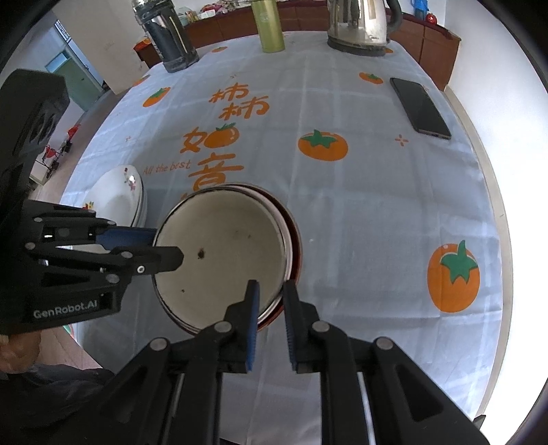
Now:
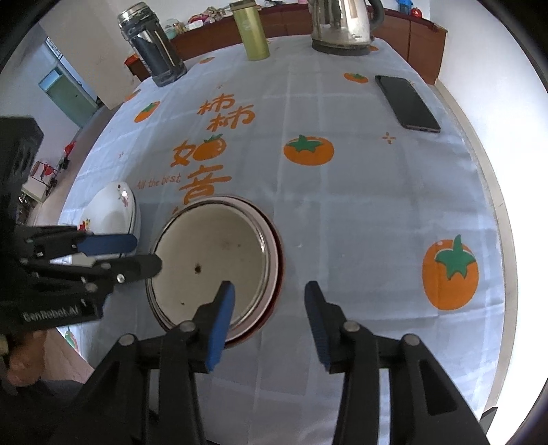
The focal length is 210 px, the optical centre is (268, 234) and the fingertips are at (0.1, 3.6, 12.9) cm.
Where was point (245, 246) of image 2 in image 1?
[256, 238]
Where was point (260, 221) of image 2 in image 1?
[275, 212]
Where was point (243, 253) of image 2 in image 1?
[254, 244]
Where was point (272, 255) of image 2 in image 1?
[287, 248]
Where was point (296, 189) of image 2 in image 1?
[310, 184]
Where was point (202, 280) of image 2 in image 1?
[206, 267]
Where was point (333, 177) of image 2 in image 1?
[347, 175]
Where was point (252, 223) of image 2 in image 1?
[269, 213]
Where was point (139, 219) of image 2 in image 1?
[146, 204]
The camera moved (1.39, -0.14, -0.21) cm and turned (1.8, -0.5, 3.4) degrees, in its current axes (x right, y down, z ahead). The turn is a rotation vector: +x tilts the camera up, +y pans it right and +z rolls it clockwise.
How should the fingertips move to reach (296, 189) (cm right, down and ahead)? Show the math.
In image 1: (310, 184)
Lens distortion: small
With the camera's turn undone = (310, 184) rotated by (-1.8, 0.5, -3.4) degrees = (309, 188)
Shift in x = 309 - 296 = 13 px
Pixels from centre = 309 - 268 = 41 px
Depth = (focal length * move right - pixels from centre * move ahead) / shift = (210 * 1.39 - 41 * (-0.21)) / 13 = (291.9 - (-8.61)) / 13 = 300.51 / 13 = 23.1 cm
Right of the camera = (x - centre x) * depth / focal length = (296 - 268) * 23.1 / 210 = 3.1 cm
Down from the camera = (y - centre y) * depth / focal length = (189 - 234) * 23.1 / 210 = -5.0 cm
Offset = (right, down, depth) - fingertips = (3.1, -5.0, 23.1) - (0.1, 3.6, 12.9) = (3.0, -8.6, 10.2) cm
Between the fingers? no
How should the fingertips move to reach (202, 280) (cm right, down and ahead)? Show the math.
In image 1: (206, 267)
Lens distortion: too large to triangulate
Depth ≈ 19.1 cm
Right of the camera ≈ -6.3 cm
Down from the camera ≈ 4.5 cm
Offset = (right, down, depth) - fingertips = (-6.3, 4.5, 19.1) - (0.1, 3.6, 12.9) = (-6.4, 0.9, 6.2) cm
Between the fingers? no
